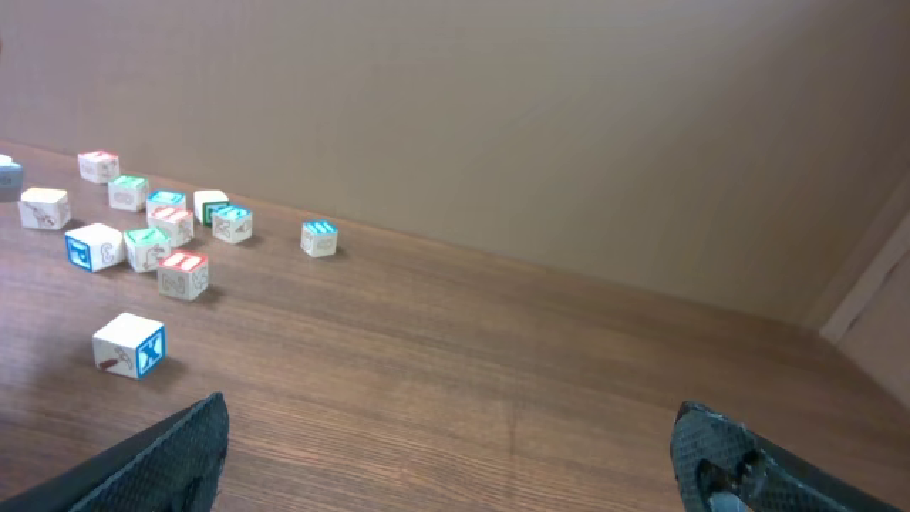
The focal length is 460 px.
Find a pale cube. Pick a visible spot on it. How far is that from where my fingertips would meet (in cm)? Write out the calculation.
Where the fingertips would meet: pixel (449, 424), depth ≈ 9.5 cm
Pale cube: pixel (131, 340), depth ≈ 30.4 cm
Ahead = object depth − fingertip depth = 30.4 − 9.5 = 20.9 cm
Right of the fingertips ≈ -21.2 cm
Down from the fingertips ≈ 2.2 cm
Straight-line distance = √(ahead² + right² + down²) = √(20.9² + (-21.2)² + 2.2²) = 29.9 cm
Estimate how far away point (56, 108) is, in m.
0.598
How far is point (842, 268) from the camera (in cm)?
63.2
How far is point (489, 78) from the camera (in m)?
0.556
